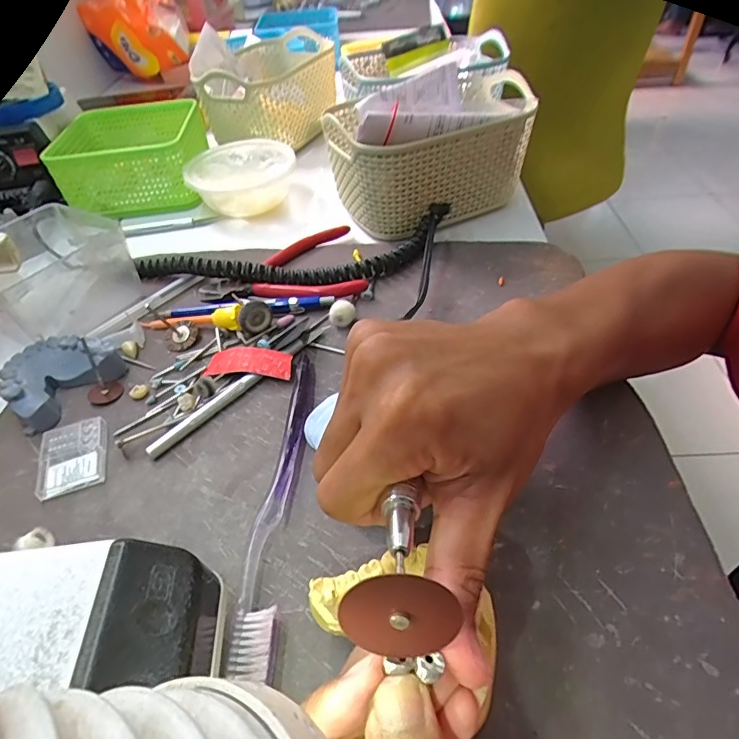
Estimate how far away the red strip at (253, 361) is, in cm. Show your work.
Edge pixels: (210, 361), (291, 365)
Real span ≈ 5.3 cm
Span in the image = √((291 - 210)² + (365 - 361)²) = 81 px
Focal length ≈ 480 px
Distance from the camera = focal length · real span / span in the image = 480 · 5.3 / 81 = 31.4 cm
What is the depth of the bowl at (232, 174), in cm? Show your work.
Edge pixels: (182, 170), (294, 170)
Real span ≈ 10.9 cm
Span in the image = 294 - 182 = 112 px
Distance from the camera = focal length · real span / span in the image = 480 · 10.9 / 112 = 46.7 cm
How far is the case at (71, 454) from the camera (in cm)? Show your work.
Edge pixels: (102, 418), (39, 500)
Real span ≈ 6.0 cm
Span in the image = √((102 - 39)² + (500 - 418)²) = 103 px
Distance from the camera = focal length · real span / span in the image = 480 · 6.0 / 103 = 28.0 cm
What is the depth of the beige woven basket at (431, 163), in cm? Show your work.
Edge pixels: (326, 149), (538, 106)
Real span ≈ 19.4 cm
Span in the image = √((538 - 326)² + (149 - 106)²) = 216 px
Distance from the camera = focal length · real span / span in the image = 480 · 19.4 / 216 = 43.1 cm
